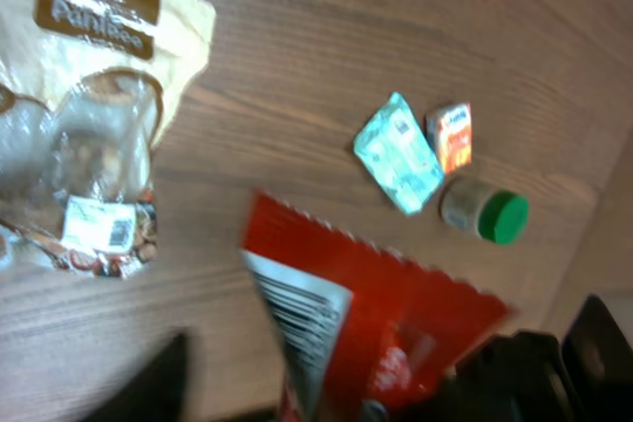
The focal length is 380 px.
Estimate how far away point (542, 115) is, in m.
0.57
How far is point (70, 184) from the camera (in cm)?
26.1
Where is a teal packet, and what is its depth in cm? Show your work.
Pixel: (394, 151)
Edge pixels: (373, 177), (424, 139)
Apparent size = √((424 - 373)² + (177 - 139)²) = 64 px
Physical size ≈ 7.3 cm
Depth = focal length · physical size / apparent size = 380 · 7.3 / 64 = 43.3 cm
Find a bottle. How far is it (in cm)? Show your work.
Pixel: (482, 209)
Edge pixels: (476, 234), (493, 186)
Apparent size = √((493 - 476)² + (234 - 186)²) = 51 px
Physical size ≈ 6.4 cm
Depth = focal length · physical size / apparent size = 380 · 6.4 / 51 = 47.7 cm
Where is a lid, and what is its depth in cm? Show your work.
Pixel: (503, 217)
Edge pixels: (493, 242), (514, 193)
Apparent size = √((514 - 493)² + (242 - 193)²) = 53 px
Physical size ≈ 6.3 cm
Depth = focal length · physical size / apparent size = 380 · 6.3 / 53 = 45.2 cm
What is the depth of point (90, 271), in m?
0.29
